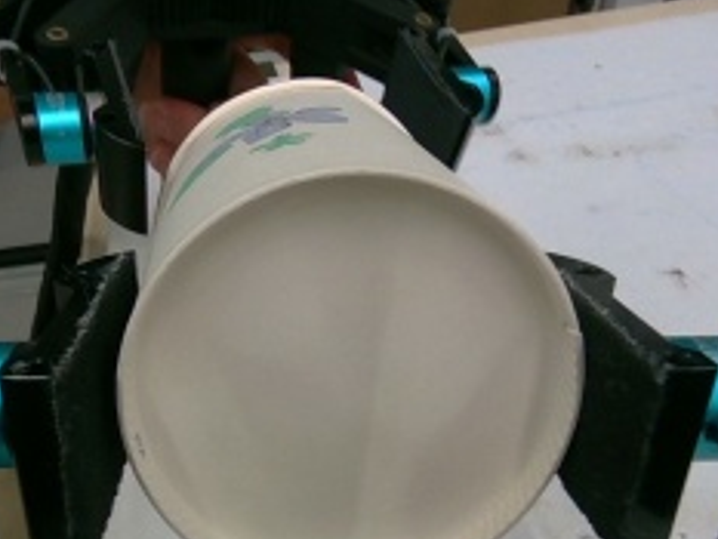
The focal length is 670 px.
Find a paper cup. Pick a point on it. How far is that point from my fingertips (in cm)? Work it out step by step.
Where the fingertips would meet: pixel (326, 377), depth ≈ 11.2 cm
Paper cup: pixel (352, 346), depth ≈ 7.7 cm
Ahead = object depth - fingertip depth = 7.7 - 11.2 = -3.5 cm
Right of the fingertips ≈ 0.0 cm
Down from the fingertips ≈ -0.6 cm
Straight-line distance = √(ahead² + right² + down²) = √((-3.5)² + 0.0² + (-0.6)²) = 3.6 cm
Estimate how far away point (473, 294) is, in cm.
7.5
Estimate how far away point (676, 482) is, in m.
0.075
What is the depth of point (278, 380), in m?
0.078
